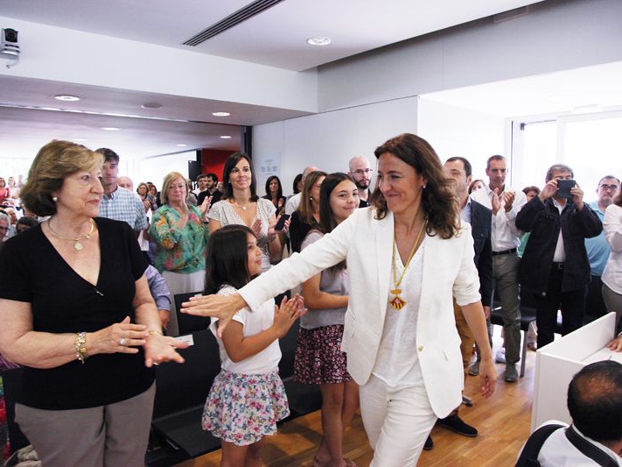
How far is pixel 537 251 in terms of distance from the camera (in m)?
3.98

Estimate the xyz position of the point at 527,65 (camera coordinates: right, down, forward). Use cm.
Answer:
(226, -175, 488)

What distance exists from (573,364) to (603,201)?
328cm

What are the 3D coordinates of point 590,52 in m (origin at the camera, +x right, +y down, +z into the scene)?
(2.65, -1.72, 4.44)

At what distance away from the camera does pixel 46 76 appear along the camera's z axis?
16.7 feet

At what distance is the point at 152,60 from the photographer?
5.82 metres

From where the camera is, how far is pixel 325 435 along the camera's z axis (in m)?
2.60

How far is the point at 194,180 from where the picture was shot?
1204 cm

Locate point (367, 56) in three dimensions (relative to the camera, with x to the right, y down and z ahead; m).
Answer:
(0.79, -2.45, 6.56)

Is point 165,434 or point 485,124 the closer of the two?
point 165,434

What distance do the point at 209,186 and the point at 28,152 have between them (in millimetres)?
6977

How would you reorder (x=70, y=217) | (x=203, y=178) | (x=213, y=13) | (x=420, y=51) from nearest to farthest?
(x=70, y=217) → (x=213, y=13) → (x=420, y=51) → (x=203, y=178)

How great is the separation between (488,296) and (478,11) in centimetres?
289

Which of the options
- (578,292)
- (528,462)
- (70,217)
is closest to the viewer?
(528,462)

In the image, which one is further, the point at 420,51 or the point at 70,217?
the point at 420,51

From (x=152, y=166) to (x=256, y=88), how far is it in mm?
7686

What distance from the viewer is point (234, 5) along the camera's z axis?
4566 millimetres

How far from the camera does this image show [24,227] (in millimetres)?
3715

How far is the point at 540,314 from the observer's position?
4.07 metres

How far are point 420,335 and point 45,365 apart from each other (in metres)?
1.25

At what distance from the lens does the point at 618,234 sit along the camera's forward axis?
142 inches

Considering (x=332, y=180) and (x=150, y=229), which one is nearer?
(x=332, y=180)

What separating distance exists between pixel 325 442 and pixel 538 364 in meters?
1.21
